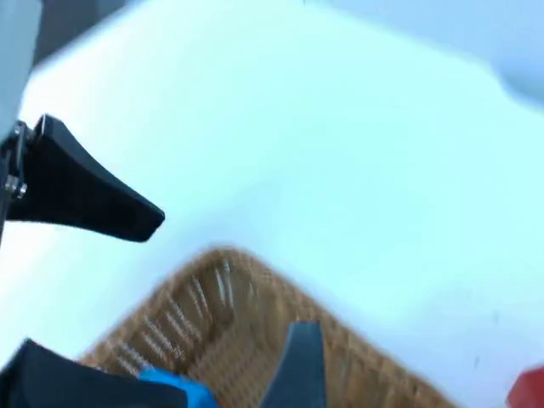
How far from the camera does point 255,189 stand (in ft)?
1.687

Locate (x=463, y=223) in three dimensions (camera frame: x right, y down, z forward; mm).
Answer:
(169, 4, 456)

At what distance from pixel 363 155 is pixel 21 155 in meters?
0.352

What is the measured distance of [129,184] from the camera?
0.542 meters

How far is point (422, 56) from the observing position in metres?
0.597

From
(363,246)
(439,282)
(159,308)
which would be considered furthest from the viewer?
(363,246)

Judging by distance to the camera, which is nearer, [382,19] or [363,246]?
[363,246]

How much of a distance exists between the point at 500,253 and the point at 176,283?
266mm

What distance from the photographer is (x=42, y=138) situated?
0.781 ft

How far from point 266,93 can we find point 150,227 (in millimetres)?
361

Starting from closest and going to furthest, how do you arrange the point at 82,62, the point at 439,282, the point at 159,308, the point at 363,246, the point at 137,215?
the point at 137,215, the point at 159,308, the point at 439,282, the point at 363,246, the point at 82,62

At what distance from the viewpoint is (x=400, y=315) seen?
41.3cm

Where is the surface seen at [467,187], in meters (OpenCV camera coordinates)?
(0.180, -0.029, 0.479)

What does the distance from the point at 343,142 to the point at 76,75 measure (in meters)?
0.369

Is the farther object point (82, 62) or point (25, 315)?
point (82, 62)

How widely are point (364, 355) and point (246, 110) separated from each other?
13.47 inches

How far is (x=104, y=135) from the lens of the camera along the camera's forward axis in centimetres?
59.3

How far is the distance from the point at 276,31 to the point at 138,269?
1.211 feet

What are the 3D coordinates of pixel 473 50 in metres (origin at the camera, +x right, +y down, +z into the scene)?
(0.219, -0.182, 0.564)

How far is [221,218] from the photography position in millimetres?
498

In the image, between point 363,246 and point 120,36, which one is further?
point 120,36

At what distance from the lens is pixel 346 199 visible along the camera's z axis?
49.0 centimetres

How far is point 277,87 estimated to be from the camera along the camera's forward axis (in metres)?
0.602
